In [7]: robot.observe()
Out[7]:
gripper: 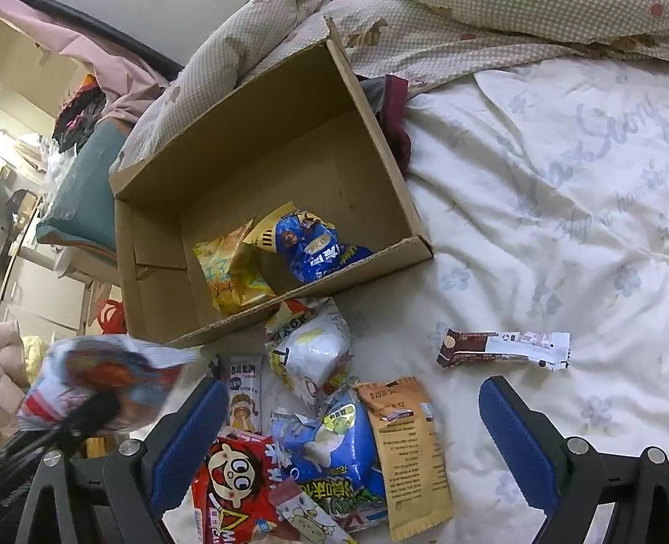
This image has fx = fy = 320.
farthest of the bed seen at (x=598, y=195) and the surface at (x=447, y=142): The surface at (x=447, y=142)
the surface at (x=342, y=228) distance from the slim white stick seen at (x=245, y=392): 18 cm
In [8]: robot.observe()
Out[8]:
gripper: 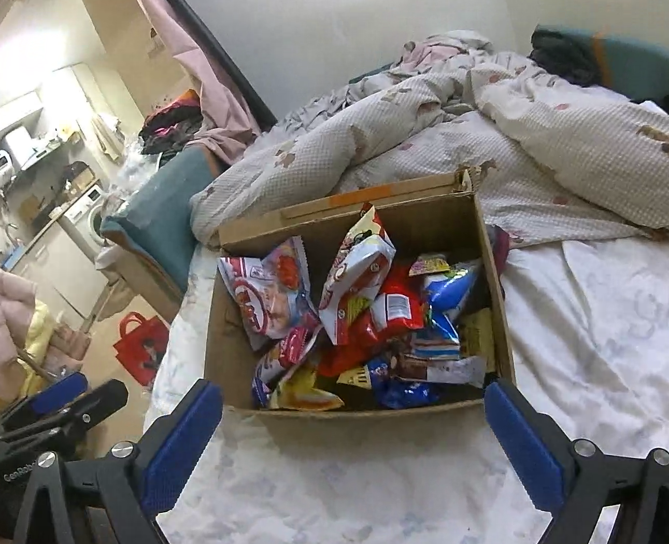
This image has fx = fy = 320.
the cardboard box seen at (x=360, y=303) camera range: 28 cm
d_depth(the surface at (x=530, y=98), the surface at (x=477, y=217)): 16 cm
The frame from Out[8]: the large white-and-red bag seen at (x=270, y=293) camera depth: 34 cm
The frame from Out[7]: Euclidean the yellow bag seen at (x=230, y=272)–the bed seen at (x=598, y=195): 31 cm
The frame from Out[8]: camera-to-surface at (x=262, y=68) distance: 135 cm
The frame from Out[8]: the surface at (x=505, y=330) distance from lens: 21 cm
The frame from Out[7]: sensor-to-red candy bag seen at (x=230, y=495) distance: 17 cm
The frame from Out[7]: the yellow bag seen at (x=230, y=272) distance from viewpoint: 27 cm
